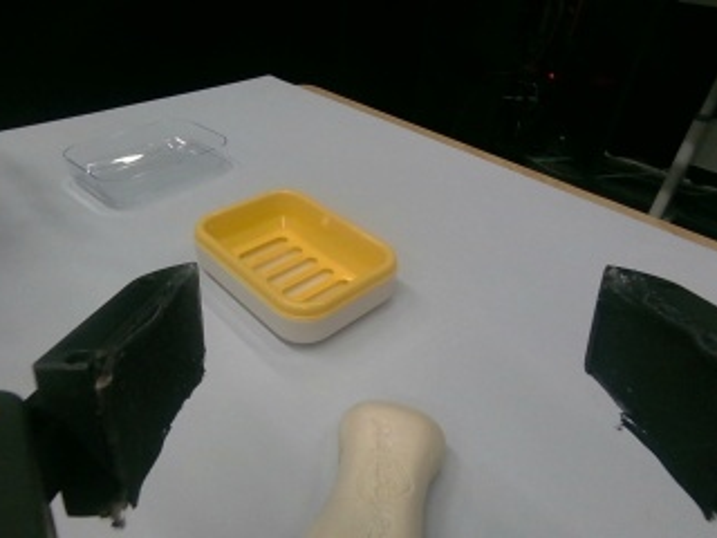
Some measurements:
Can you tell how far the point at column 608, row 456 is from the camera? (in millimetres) 256 millimetres
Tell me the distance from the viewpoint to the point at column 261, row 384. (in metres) 0.276 metres
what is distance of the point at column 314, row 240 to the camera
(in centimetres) 36.8 centimetres
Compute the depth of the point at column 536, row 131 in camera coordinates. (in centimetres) 198.9 centimetres
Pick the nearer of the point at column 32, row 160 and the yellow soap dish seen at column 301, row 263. The yellow soap dish seen at column 301, row 263
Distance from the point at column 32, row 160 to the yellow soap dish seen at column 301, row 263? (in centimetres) 32.8 centimetres
